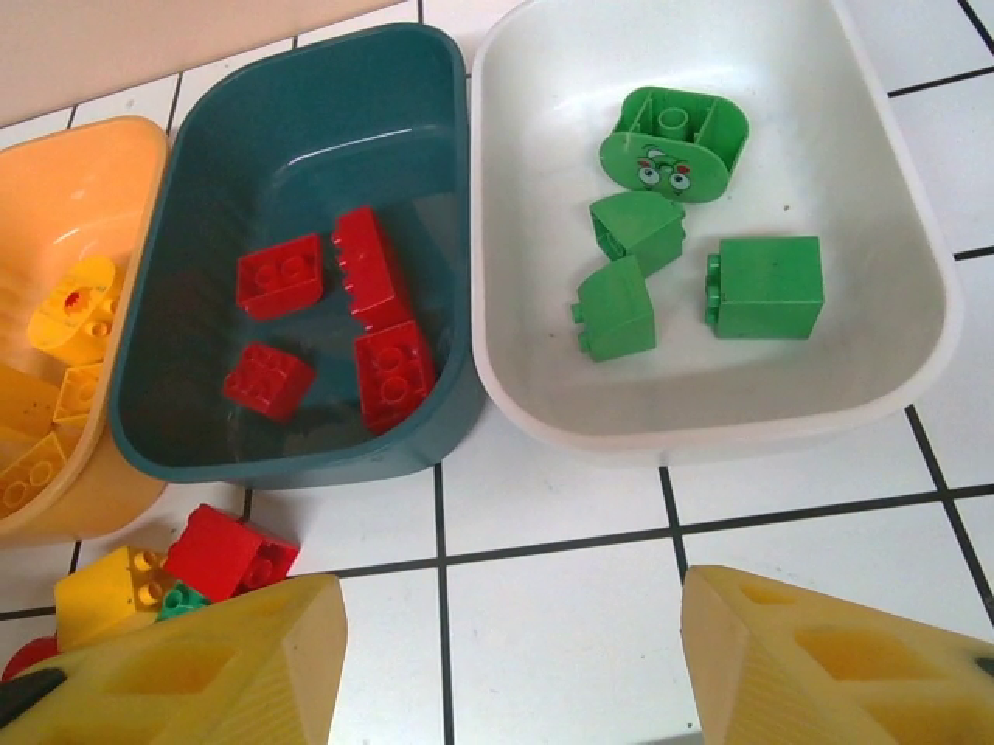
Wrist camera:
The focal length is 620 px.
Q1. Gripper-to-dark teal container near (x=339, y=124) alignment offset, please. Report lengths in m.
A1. Left: 0.099 m, up: 0.045 m.

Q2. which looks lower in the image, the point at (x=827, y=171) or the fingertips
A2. The fingertips.

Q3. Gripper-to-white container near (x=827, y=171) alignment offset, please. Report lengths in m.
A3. Right: 0.147 m, up: 0.034 m.

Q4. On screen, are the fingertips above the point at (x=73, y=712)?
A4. Yes.

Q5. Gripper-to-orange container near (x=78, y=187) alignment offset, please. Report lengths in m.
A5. Left: 0.272 m, up: 0.009 m.

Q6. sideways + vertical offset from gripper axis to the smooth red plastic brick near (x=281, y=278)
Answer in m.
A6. Left: 0.119 m, down: 0.027 m.

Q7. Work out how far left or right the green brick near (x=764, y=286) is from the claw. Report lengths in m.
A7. Right: 0.105 m.

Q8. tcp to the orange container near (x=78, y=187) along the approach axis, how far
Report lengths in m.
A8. Roughly 0.335 m.

